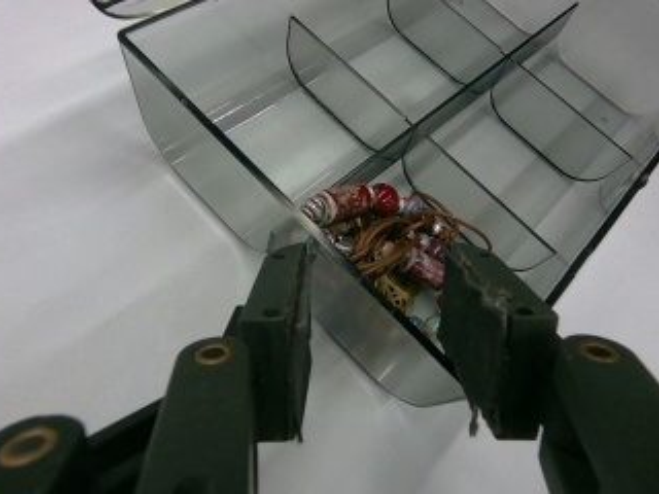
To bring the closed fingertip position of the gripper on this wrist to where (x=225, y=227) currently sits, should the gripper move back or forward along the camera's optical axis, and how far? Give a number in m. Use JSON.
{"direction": "forward", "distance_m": 0.034}

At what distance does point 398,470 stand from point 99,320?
9.4 centimetres

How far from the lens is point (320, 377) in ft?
0.431

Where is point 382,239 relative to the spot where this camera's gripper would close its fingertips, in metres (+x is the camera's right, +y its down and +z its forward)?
(0.001, -0.008, 0.011)

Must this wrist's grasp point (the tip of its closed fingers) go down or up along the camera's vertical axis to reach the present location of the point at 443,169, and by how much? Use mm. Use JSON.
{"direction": "up", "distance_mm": 35}

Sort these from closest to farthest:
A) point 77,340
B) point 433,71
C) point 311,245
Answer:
point 311,245
point 77,340
point 433,71

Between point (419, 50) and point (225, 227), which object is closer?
point (225, 227)

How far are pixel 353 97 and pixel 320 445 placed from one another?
0.379ft

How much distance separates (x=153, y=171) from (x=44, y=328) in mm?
58

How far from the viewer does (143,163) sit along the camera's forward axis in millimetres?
150

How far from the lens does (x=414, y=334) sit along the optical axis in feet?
0.276

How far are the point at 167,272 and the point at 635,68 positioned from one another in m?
0.209

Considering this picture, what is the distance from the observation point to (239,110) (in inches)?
6.53

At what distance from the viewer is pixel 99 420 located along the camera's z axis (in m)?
0.116

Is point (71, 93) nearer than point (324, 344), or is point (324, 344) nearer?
point (324, 344)

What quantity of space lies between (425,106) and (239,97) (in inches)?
2.95

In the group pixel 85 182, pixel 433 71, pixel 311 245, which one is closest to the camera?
pixel 311 245

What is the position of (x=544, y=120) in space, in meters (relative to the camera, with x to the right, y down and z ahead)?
(0.092, -0.054, 0.188)

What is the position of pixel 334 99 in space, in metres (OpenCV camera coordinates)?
(0.002, -0.055, 0.167)

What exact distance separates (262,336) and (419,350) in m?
0.036

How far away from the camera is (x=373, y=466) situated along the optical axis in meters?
0.124

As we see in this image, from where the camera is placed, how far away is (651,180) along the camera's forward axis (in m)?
0.195

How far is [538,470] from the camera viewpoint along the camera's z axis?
0.429 feet

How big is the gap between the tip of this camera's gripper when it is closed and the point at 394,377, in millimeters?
29

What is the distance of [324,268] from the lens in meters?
0.097

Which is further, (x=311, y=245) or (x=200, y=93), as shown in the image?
(x=200, y=93)

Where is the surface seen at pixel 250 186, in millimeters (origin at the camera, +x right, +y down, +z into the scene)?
(-19, -15, 108)
